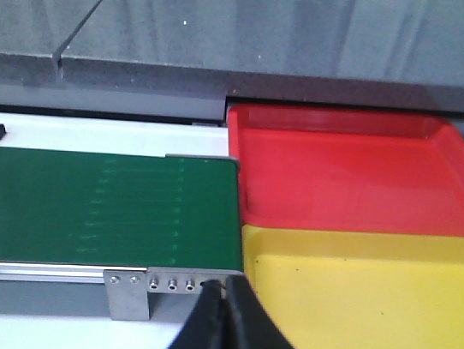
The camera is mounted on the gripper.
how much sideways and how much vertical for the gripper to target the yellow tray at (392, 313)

Right 15.3 cm and down 17.1 cm

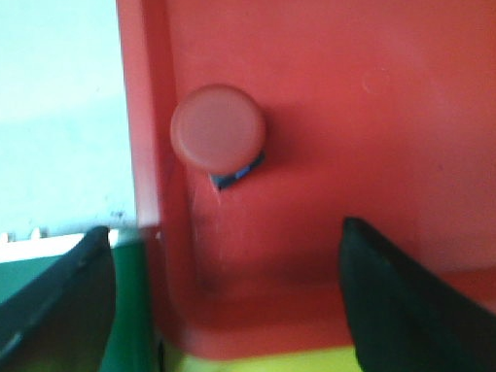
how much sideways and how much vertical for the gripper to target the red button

Left 0.6 cm and up 0.5 cm

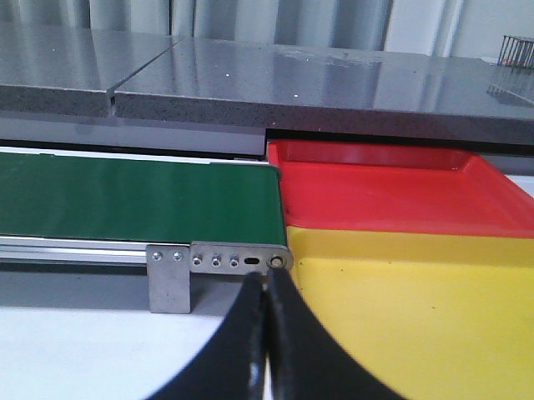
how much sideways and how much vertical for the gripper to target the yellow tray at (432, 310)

Right 14.4 cm and down 15.6 cm

